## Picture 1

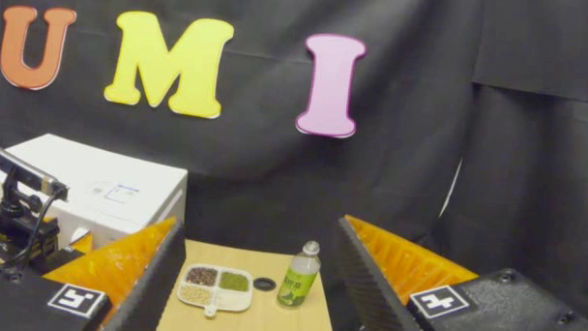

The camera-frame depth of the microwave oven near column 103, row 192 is 51.9 cm.
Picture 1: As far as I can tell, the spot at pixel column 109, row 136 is 82.5 cm from the camera.
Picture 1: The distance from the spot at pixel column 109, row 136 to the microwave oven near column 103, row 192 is 39.6 cm.
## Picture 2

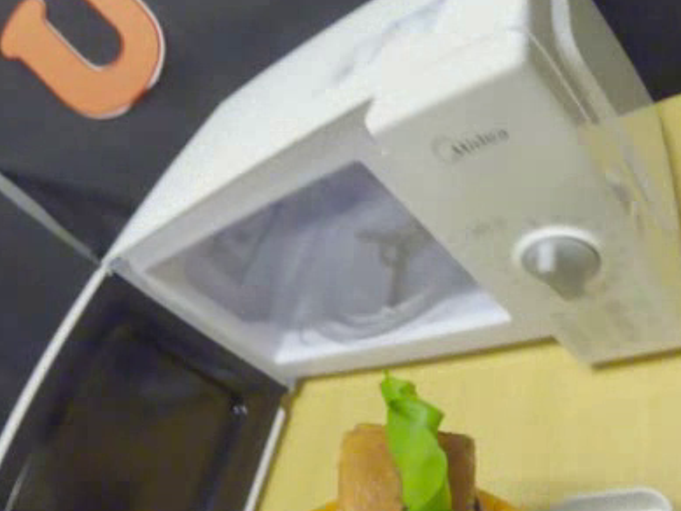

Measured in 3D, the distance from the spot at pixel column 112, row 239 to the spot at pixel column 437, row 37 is 102.6 cm.
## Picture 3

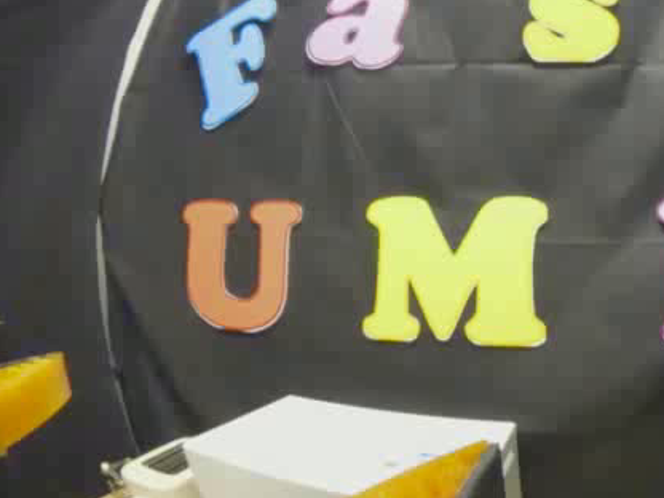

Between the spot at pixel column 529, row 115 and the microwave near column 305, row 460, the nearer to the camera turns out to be the microwave near column 305, row 460.
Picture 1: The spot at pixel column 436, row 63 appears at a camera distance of 80.5 cm.
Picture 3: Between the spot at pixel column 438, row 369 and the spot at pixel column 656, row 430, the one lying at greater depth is the spot at pixel column 438, row 369.
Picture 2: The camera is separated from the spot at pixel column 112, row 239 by 113.2 cm.
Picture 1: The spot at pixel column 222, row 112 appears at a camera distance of 84.5 cm.
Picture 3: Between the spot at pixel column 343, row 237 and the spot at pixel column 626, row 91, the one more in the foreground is the spot at pixel column 626, row 91.
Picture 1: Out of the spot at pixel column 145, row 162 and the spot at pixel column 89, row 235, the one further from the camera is the spot at pixel column 145, row 162.
